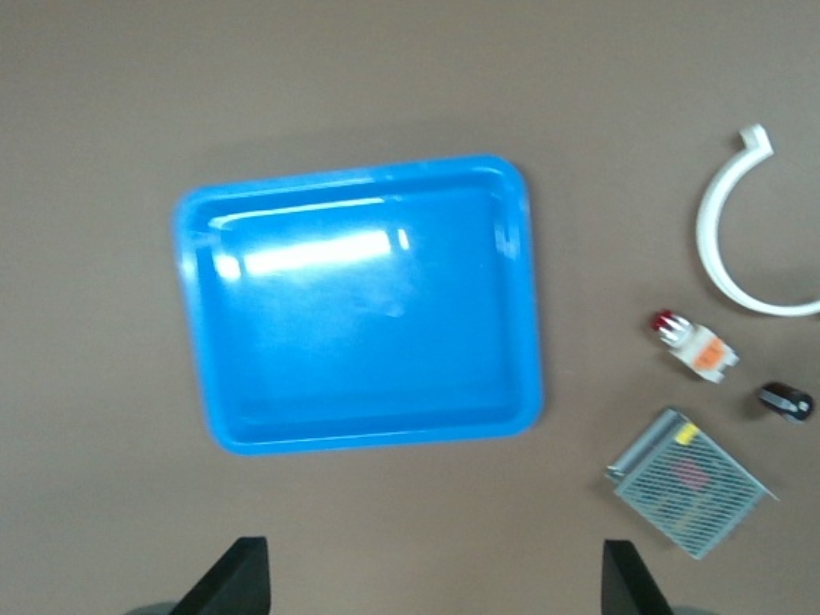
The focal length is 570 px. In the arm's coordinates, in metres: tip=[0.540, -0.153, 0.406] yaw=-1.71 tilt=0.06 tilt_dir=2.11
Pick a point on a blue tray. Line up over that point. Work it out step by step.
Blue tray: pixel (364, 301)
Spot straight below the gripper: (479, 367)
Error right in the picture: about -0.114 m
Error up in the picture: about 0.068 m
Picture right, in the arm's axes = (cos(yaw), sin(yaw)) = (cos(-1.71), sin(-1.71)) = (-0.139, -0.990)
Picture up, in the arm's axes = (-sin(yaw), cos(yaw)) = (0.990, -0.139)
Move = error right * picture right + error up * picture up = -0.114 * (-0.139, -0.990) + 0.068 * (0.990, -0.139) = (0.083, 0.103) m
Goal = tip + move = (0.540, -0.153) + (0.083, 0.103) = (0.623, -0.050) m
Length of the move = sqrt(0.083^2 + 0.103^2) = 0.132 m
Lined up before the move (within 0.02 m)? 0.132 >= 0.02, so no
